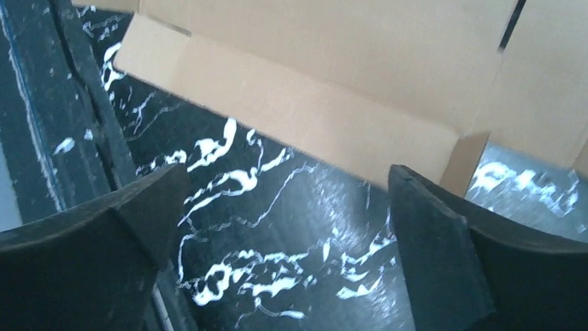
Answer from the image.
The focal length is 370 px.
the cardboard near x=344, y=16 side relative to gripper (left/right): Right
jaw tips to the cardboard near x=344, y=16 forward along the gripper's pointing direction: 16.8 centimeters
